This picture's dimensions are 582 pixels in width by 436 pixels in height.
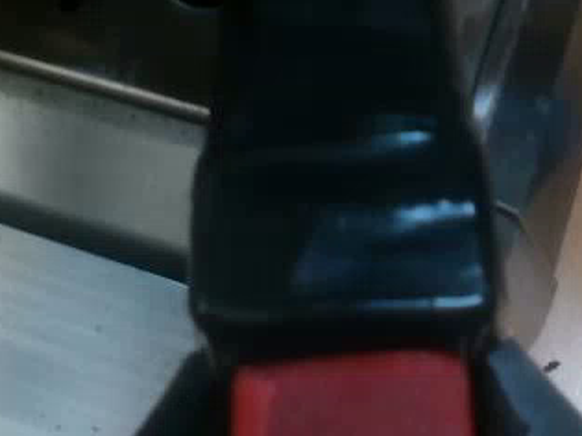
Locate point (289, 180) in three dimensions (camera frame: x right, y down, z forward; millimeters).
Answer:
(0, -3, 97)

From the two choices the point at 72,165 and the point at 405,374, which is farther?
the point at 72,165

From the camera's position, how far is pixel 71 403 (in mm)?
191

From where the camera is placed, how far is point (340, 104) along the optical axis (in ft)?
0.328

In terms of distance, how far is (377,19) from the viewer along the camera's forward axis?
10.5 cm

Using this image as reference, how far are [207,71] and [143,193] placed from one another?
25mm

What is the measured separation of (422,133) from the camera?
0.323ft

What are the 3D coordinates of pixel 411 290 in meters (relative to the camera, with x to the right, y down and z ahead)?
(0.010, 0.006, 0.092)

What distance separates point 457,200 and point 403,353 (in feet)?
0.045

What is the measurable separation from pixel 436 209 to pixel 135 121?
0.116 meters

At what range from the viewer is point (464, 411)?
0.303ft

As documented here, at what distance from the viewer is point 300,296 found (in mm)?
92

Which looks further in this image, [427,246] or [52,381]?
[52,381]

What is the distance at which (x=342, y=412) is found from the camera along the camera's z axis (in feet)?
0.300

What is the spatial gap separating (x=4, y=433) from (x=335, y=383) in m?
0.113

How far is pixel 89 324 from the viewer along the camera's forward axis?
0.195 metres

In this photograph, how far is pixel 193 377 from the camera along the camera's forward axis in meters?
0.108

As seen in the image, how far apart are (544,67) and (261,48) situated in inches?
4.20

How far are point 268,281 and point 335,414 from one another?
12mm

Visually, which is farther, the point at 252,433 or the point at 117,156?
the point at 117,156

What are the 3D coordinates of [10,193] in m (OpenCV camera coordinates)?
(-0.051, -0.005, 0.204)
